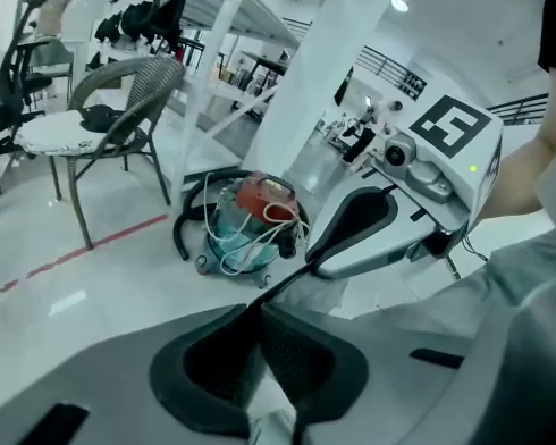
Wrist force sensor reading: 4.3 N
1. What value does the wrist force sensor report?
4.3 N
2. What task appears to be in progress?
Possibly handling pale fabric; the exact task is unclear.
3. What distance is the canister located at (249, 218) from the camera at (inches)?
20.8
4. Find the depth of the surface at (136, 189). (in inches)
29.8
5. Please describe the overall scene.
The photo shows a bright indoor space with a glossy pale floor, white pillars and railings in the background. Dark gripper fingers are in the foreground near pale fabric, and another device bearing a black-and-white square marker is on the right. A woven chair stands on the left, and a wheeled machine with a hose and cables rests on the floor near the centre.
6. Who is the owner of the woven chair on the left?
The photo cannot show who owns the chair.
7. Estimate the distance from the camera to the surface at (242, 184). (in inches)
22.6
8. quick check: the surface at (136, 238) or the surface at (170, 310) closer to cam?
surface at (170, 310)
